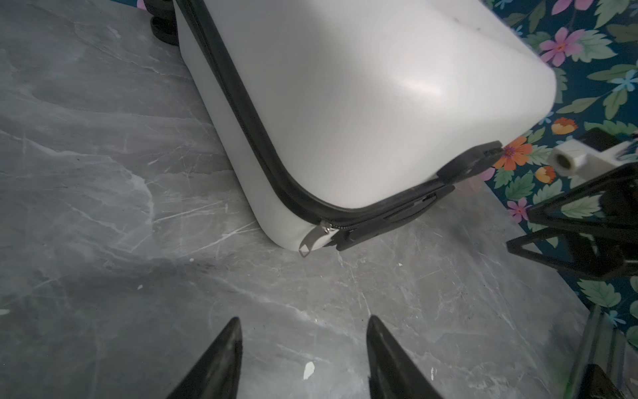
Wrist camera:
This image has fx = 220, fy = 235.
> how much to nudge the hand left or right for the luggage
Relative to the jaws, the side-to-side position of the luggage is 1.0 inches right.
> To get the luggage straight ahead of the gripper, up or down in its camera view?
The gripper, to aim squarely at the luggage, must move in the image up.
